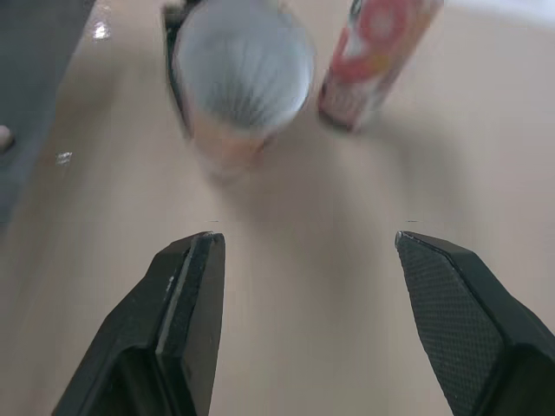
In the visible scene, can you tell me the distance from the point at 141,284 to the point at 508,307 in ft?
0.234

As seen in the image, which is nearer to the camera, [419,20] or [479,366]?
[479,366]

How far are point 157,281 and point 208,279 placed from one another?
0.013m

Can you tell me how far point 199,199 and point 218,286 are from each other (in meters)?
0.190

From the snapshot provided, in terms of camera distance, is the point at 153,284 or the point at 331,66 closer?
the point at 153,284

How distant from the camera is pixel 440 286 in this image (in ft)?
0.256

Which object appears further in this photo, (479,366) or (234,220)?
(234,220)

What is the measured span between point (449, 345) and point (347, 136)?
286 millimetres

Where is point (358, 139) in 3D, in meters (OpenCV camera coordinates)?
(0.081, -0.071, 0.339)

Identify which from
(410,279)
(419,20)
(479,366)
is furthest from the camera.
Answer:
(419,20)

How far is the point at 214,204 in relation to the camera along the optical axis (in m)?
0.272

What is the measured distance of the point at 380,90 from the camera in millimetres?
299

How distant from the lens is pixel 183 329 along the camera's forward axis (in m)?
0.061

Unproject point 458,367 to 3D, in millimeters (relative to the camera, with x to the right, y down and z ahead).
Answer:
(38, 33, 70)

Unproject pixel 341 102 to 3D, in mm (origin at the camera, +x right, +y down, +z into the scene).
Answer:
(59, -100, 314)

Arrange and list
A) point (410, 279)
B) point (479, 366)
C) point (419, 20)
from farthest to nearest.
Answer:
point (419, 20), point (410, 279), point (479, 366)

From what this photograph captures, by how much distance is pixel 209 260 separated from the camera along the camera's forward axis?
8.0 centimetres

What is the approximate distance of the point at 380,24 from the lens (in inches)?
9.96

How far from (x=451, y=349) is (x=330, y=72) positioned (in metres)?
0.279

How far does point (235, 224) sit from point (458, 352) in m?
0.209

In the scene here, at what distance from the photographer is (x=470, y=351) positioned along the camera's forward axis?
0.067 meters

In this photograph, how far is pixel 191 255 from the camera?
0.076 m

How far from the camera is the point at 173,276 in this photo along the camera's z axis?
69 millimetres
